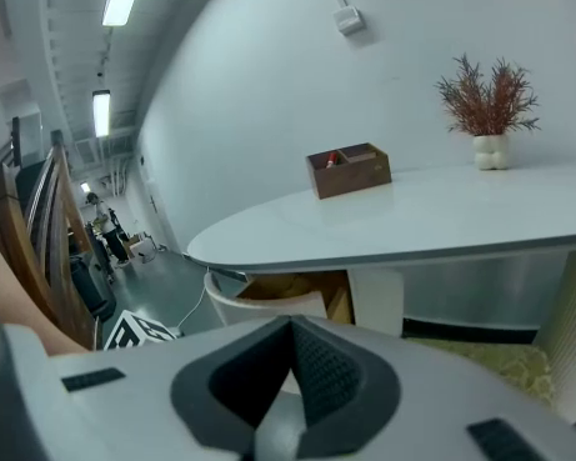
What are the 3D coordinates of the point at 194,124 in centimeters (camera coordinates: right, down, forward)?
(-75.9, -84.8, 128.9)

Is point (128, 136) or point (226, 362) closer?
point (226, 362)

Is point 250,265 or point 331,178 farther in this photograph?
point 331,178

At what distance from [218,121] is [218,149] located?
0.622 feet

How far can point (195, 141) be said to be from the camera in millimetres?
1366

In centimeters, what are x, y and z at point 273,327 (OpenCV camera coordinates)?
(-0.8, 5.5, 9.9)

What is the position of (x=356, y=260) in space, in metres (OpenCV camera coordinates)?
(0.062, 0.028, 0.165)

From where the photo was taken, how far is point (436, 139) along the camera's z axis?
0.47 meters

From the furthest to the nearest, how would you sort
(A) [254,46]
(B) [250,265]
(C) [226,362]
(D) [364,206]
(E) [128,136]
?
(E) [128,136] → (A) [254,46] → (D) [364,206] → (B) [250,265] → (C) [226,362]

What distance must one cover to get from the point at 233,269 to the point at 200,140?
1.46 meters

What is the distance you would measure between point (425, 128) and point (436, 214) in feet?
1.62

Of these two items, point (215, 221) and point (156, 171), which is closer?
point (215, 221)

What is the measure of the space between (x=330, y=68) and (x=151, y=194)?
11.785 feet

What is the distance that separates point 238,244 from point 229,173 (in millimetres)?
1064

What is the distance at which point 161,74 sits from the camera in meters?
1.40

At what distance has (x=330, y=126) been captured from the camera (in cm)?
67.7

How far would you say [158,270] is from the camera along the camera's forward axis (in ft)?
8.81

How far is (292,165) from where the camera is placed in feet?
2.85

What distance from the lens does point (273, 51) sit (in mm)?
665

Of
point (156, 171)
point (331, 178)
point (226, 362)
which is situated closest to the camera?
point (226, 362)

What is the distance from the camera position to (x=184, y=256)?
292.0 centimetres

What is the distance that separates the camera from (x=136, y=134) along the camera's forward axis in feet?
8.52

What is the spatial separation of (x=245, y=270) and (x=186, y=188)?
1.92 metres
